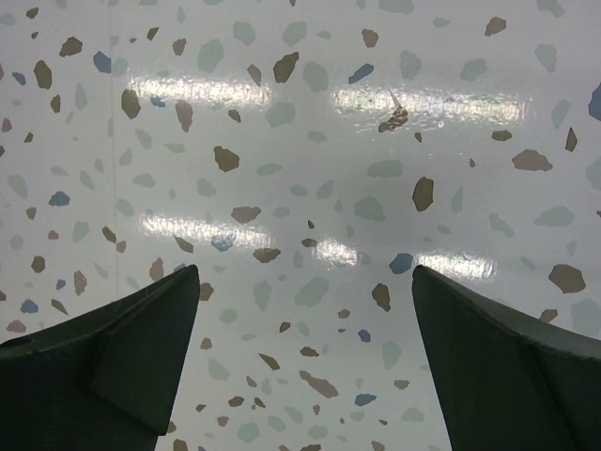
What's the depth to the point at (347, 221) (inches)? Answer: Close to 9 in.
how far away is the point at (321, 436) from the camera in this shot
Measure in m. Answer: 0.27 m, roughly.
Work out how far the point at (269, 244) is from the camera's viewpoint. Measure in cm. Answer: 25 cm from the camera.
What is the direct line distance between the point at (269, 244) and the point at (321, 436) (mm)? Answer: Straight line: 151 mm.
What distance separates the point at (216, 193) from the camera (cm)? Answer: Roughly 25 cm from the viewpoint.
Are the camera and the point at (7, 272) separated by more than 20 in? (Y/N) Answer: N.
